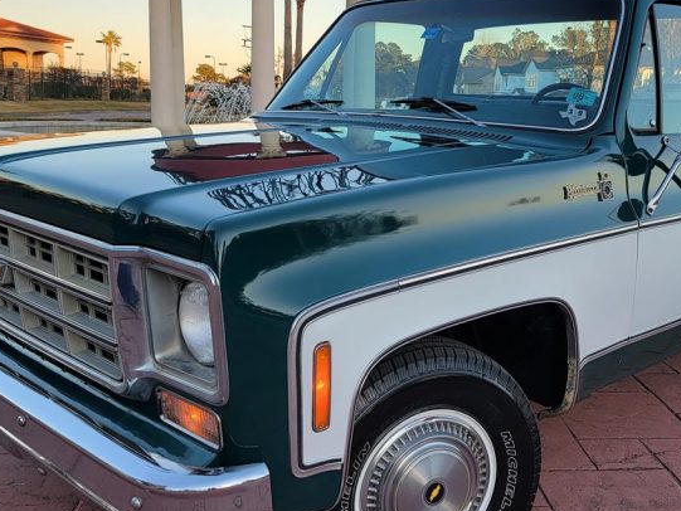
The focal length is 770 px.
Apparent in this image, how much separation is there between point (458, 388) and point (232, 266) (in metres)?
0.84

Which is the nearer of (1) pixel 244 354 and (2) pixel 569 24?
(1) pixel 244 354

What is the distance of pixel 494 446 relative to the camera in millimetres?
2419

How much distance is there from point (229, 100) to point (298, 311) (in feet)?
66.6

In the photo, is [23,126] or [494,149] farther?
[23,126]

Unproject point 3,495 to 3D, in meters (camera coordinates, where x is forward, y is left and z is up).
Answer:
(3.11, 1.30, -0.93)

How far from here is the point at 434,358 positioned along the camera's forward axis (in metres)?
2.18

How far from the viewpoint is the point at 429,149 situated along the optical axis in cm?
257

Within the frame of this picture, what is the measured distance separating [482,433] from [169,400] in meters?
0.97

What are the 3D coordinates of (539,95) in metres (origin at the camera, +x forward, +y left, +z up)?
(2.97, -0.78, 0.63)

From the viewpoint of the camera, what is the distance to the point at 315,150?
262 centimetres

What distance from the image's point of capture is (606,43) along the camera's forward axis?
282 centimetres

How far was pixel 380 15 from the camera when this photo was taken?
3.68 m

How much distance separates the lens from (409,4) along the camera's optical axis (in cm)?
355

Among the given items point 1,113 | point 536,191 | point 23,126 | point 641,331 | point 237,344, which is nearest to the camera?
point 237,344

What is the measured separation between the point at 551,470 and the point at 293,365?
6.06 feet

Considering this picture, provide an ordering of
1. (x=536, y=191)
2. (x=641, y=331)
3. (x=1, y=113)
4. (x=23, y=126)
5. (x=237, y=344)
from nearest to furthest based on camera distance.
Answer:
1. (x=237, y=344)
2. (x=536, y=191)
3. (x=641, y=331)
4. (x=23, y=126)
5. (x=1, y=113)

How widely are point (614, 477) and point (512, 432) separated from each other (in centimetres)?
102

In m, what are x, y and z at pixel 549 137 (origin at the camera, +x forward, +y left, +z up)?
(2.72, -0.75, 0.42)

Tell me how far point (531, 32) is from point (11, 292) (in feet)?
7.04

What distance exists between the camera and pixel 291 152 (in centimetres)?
257

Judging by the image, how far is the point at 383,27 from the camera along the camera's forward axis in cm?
364
